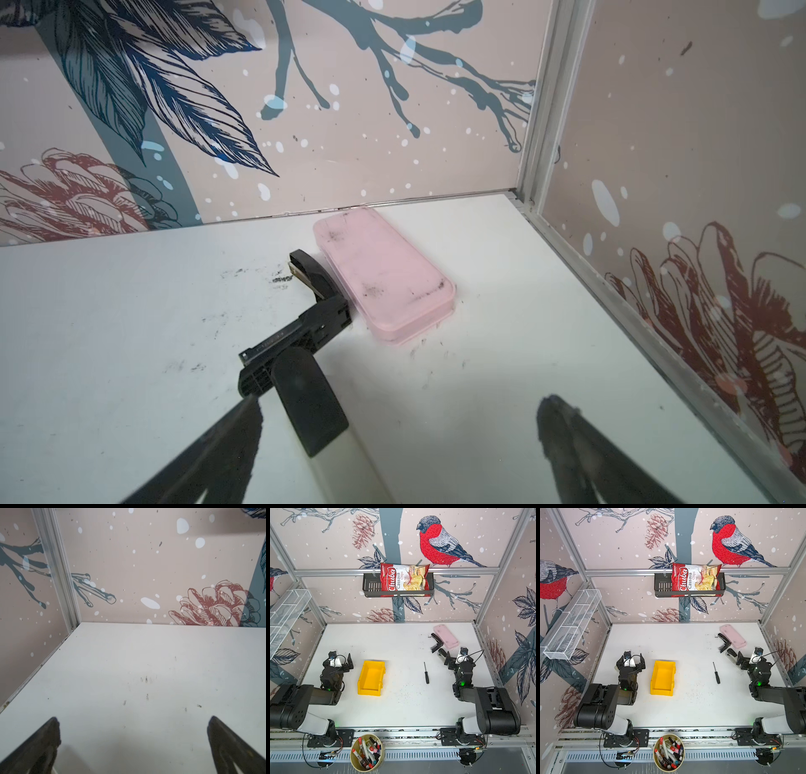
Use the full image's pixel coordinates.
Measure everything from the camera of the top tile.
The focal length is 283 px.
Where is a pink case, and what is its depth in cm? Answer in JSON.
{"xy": [383, 270], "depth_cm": 29.3}
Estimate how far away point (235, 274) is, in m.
0.344
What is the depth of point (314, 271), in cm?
29.9
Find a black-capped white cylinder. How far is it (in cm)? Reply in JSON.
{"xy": [306, 401], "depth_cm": 16.7}
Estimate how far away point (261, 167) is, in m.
0.452
